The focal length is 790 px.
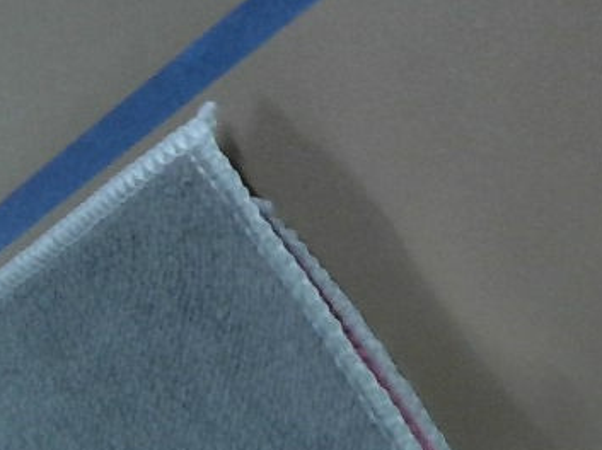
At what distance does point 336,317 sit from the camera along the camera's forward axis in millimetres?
177

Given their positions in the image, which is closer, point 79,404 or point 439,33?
point 439,33

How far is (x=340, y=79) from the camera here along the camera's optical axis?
0.17 meters

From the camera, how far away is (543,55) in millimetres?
155

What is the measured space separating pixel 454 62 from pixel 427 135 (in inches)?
0.64

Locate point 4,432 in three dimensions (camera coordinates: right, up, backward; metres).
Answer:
(-0.076, -0.053, -0.206)

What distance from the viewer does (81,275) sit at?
19.1 cm

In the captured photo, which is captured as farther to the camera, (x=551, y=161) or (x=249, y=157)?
(x=249, y=157)

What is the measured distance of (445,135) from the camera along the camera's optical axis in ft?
0.54

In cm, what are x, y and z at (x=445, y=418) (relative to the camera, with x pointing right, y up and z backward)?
(3.2, -4.3, -17.4)

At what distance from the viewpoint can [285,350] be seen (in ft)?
0.57

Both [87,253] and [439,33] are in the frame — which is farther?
[87,253]

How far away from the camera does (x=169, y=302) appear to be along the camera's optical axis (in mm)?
184

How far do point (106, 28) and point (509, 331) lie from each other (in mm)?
116

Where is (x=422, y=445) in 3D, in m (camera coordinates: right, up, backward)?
(0.027, -0.049, -0.173)

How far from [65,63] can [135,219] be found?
44 mm

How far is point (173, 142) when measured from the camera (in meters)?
0.17

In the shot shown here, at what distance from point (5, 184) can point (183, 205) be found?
0.190ft

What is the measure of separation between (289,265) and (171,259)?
29 mm

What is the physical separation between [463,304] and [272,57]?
0.07 meters

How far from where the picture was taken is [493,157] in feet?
0.53
